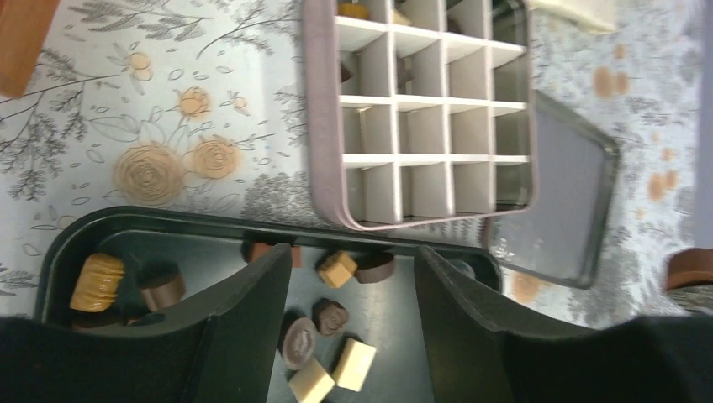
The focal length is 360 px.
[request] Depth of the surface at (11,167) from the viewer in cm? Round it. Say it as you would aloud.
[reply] twenty centimetres
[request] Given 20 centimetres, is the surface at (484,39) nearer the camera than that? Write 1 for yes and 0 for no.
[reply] 0
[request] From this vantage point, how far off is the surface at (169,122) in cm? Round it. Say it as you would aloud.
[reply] twenty-three centimetres
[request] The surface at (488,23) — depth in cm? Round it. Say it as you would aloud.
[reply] twenty-nine centimetres
